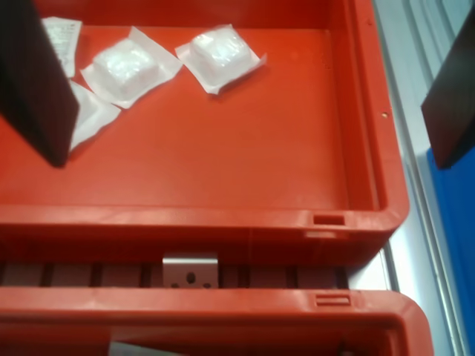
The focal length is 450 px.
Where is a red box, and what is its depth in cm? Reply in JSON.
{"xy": [277, 170], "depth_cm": 41.9}
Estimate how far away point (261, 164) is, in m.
0.422
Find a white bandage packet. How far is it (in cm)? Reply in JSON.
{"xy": [218, 57], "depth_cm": 45.0}
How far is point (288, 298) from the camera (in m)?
0.242
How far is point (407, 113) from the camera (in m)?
0.455
